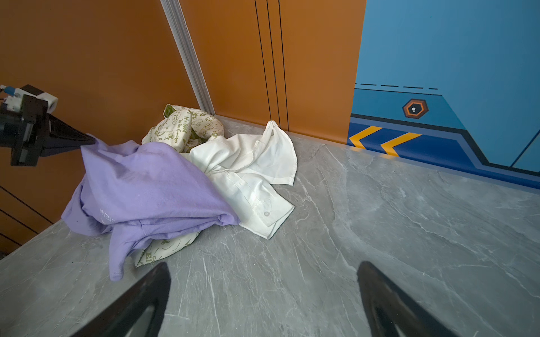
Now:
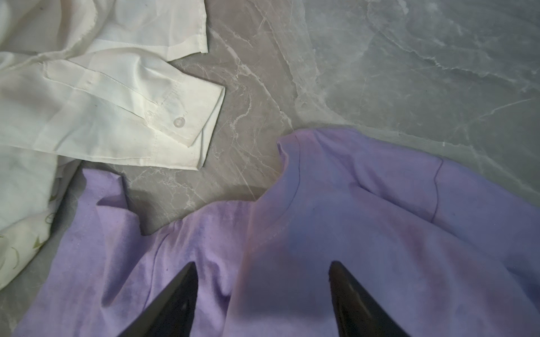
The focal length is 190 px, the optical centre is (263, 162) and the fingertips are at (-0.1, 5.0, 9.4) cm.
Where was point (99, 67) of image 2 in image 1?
[245, 179]
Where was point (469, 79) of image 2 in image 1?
[443, 241]
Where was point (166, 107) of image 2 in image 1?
[264, 204]
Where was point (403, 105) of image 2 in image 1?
[397, 243]
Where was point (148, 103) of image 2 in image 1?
[256, 200]
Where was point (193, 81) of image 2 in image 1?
[280, 198]
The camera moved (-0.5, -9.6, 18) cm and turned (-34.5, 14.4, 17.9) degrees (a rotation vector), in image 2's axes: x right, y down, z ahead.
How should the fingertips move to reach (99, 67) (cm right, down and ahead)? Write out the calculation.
Same point in image 1: (245, 179)
Lens distortion: small
Corrected for the turn = (245, 179) rotated by (34.5, -14.4, -17.9) degrees = (175, 69)
Disparity in x = 175 - 99 = 76 px
Pixels from centre = 175 - 263 = -88 px
Depth = (focal length × move right - pixels from centre × move ahead) / disparity = (190 × (-0.5) - (-88) × 18) / 76 = (-95 - (-1584)) / 76 = 1489 / 76 = 19.6 cm
Right of the camera ≈ -17.1 cm
Down from the camera ≈ -9.2 cm
Offset = (right, down, depth) - fingertips = (-17.1, -9.2, 19.6) - (-0.1, 5.0, 9.4) = (-17.0, -14.2, 10.2) cm
If I closed now, would that point be between the fingertips? no
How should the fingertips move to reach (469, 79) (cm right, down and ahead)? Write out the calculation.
Same point in image 1: (443, 241)
Lens distortion: small
Corrected for the turn = (443, 241) rotated by (34.5, -14.4, -17.9) degrees = (367, 76)
Disparity in x = 367 - 469 = -102 px
Pixels from centre = 367 - 263 = 104 px
Depth = (focal length × move right - pixels from centre × move ahead) / disparity = (190 × (-0.5) - 104 × 18) / (-102) = (-95 - 1872) / (-102) = -1967 / (-102) = 19.3 cm
Right of the camera ≈ 21.0 cm
Down from the camera ≈ -8.0 cm
Offset = (right, down, depth) - fingertips = (21.0, -8.0, 19.3) - (-0.1, 5.0, 9.4) = (21.1, -13.0, 9.9) cm
If I closed now, would that point be between the fingertips? no
